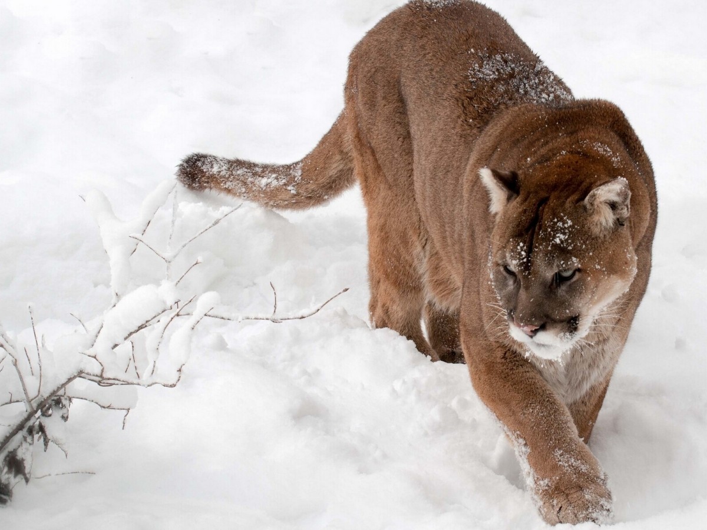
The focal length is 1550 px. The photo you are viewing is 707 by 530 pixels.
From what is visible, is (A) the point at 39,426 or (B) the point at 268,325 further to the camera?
(B) the point at 268,325

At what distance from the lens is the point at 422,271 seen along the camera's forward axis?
8568 millimetres

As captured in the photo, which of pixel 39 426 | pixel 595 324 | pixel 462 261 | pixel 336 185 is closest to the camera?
pixel 39 426

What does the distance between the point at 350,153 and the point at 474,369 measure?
9.52ft

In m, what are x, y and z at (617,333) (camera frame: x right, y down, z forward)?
(1.04, 0.27, 6.09)

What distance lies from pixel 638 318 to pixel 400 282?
51.5 inches

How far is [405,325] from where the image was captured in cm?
855

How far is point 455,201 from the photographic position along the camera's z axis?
7464mm

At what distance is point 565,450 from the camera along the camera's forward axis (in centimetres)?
563

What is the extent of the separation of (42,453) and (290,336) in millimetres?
2334

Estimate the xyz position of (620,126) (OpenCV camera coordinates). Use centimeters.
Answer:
(113, -58, 658)

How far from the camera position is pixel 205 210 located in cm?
940

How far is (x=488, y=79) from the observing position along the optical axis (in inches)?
293

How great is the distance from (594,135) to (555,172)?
21.4 inches

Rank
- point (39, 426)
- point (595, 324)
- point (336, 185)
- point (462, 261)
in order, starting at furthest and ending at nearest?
point (336, 185) > point (462, 261) > point (595, 324) > point (39, 426)

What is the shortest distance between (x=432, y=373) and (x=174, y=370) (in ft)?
6.37

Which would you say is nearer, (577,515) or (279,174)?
(577,515)

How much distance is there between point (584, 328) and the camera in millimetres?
5397

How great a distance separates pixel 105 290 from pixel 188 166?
4.36ft

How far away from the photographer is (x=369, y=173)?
8705 millimetres

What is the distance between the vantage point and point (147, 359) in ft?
17.2

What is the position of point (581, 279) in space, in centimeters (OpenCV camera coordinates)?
(78, 5, 529)

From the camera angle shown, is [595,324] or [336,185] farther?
[336,185]
